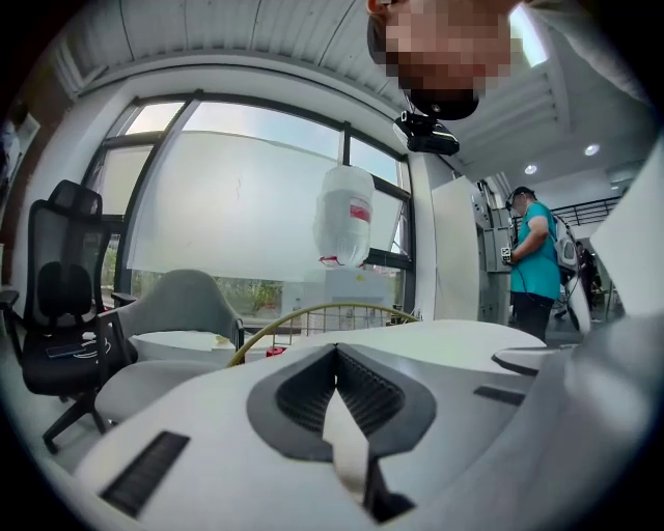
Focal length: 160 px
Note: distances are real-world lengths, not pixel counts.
Straight-line distance, the spot at (375,213) to the spot at (341,267): 1190 millimeters.
Straight-line distance, the spot at (246,217) to the spot at (253,189): 240 millimeters.
Straight-line distance, the spot at (294,163) to the spot at (457,190): 1519 millimeters.
Relative to the camera, the spot at (294,163) sits at a depth of 1198 millimeters.
Relative to the camera, the spot at (246,217) sits at a depth of 1050 millimeters.
